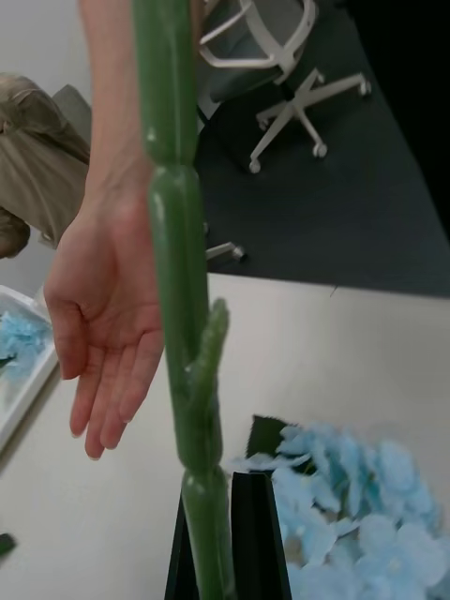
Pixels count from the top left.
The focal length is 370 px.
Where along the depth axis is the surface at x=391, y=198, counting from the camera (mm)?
1432mm
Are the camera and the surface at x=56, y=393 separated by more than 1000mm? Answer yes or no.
no
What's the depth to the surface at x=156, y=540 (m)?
0.404m
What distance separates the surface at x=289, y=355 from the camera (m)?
0.427m
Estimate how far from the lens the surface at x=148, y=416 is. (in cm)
51.3cm
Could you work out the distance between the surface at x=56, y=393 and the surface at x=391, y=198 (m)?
1.354m
